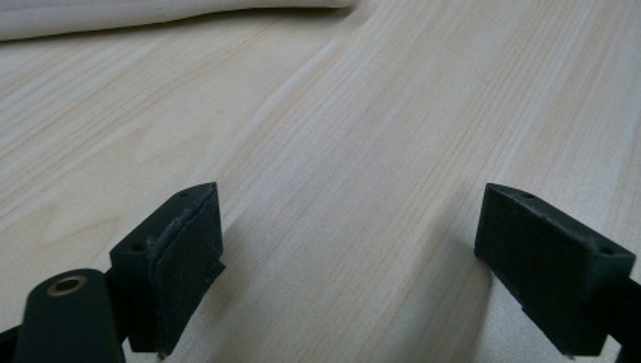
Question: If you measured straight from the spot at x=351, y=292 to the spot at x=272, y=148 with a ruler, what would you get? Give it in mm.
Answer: approx. 58 millimetres

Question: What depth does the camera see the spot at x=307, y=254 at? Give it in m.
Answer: approx. 0.104 metres

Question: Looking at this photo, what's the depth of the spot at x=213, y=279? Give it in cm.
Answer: approx. 9.8 centimetres

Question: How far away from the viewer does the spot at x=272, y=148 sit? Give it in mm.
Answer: approx. 123 millimetres

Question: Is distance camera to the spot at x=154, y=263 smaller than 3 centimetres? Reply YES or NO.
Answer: NO

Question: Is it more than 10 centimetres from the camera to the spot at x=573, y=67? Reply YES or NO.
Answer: YES

